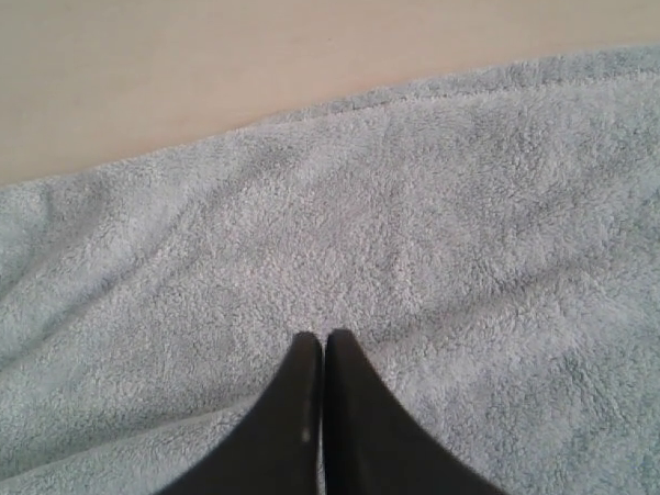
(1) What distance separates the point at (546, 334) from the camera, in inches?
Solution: 10.7 in
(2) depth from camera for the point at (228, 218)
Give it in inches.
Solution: 13.6 in
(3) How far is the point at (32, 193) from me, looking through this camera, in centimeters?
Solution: 40.2 cm
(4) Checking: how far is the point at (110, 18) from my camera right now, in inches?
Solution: 17.3 in
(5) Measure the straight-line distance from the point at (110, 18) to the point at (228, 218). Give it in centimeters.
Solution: 22.4 cm
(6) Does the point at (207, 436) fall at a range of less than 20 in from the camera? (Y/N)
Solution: Y
